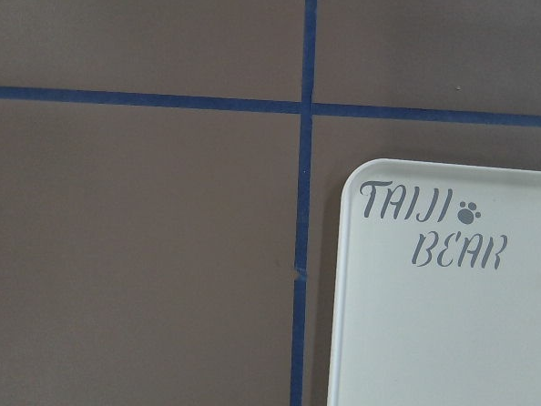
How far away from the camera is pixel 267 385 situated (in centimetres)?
34.6

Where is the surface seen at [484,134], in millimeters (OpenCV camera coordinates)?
(181, -58, 357)

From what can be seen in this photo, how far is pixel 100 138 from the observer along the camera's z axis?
0.339 metres

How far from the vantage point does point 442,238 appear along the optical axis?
0.352m

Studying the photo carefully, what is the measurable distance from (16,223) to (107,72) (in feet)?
0.458

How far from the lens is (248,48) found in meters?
0.346

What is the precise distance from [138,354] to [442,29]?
0.367 meters

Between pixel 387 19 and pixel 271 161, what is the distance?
15.3 cm

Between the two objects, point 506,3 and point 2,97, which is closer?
point 2,97

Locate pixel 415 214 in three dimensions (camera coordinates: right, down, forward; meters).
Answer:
(0.121, 0.009, 0.351)

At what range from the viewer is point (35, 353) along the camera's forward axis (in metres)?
0.336

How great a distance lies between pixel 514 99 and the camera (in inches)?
14.13

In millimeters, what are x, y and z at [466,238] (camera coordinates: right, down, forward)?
(164, 30, 353)

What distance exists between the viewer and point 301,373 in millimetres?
347

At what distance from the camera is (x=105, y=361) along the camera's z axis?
0.339 metres

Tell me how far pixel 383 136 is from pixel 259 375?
0.222 meters

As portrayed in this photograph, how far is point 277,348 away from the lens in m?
0.346

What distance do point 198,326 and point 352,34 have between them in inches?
10.68

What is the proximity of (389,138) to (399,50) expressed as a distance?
0.244 feet

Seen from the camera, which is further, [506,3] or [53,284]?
[506,3]
